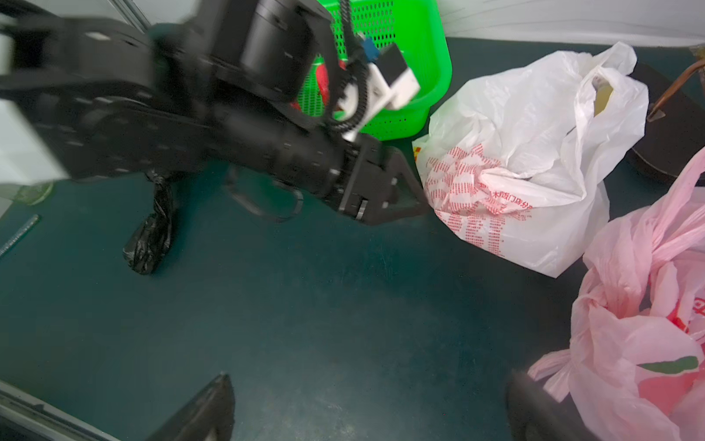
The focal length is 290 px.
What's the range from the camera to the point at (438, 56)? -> 16.6 inches.
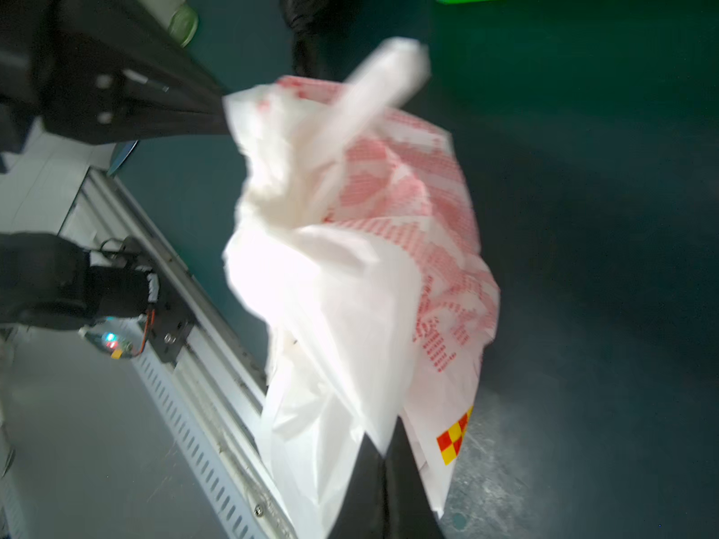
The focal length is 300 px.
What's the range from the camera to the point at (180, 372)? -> 15.4 inches.
